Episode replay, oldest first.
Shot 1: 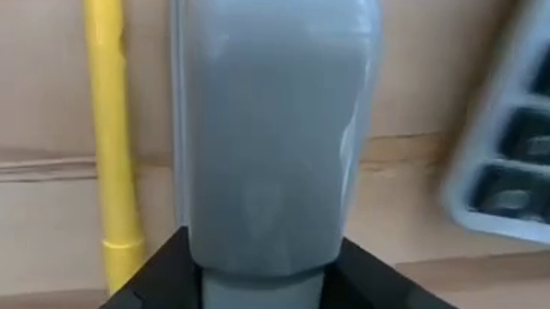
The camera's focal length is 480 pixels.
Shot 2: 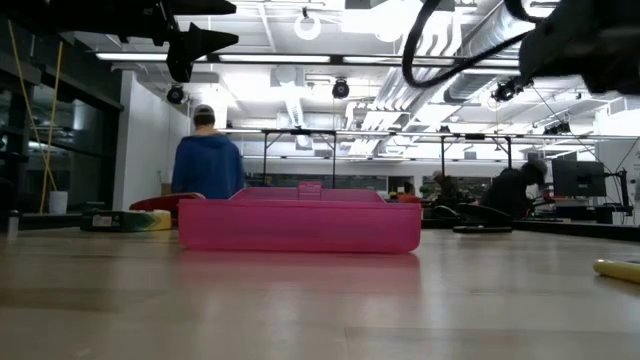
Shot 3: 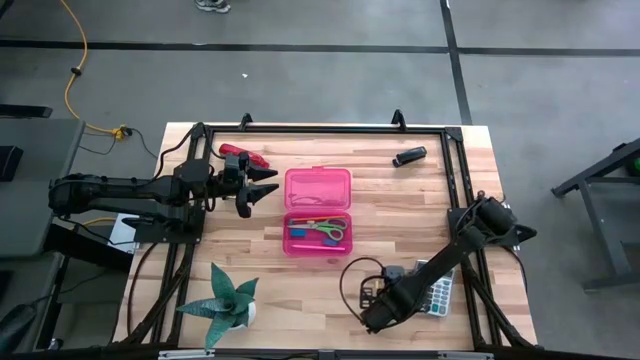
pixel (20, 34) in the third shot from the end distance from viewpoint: 12 centimetres
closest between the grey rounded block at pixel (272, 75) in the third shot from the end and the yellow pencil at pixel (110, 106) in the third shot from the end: the grey rounded block
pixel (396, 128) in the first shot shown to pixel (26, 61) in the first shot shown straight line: 10 centimetres
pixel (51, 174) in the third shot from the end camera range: 13 centimetres
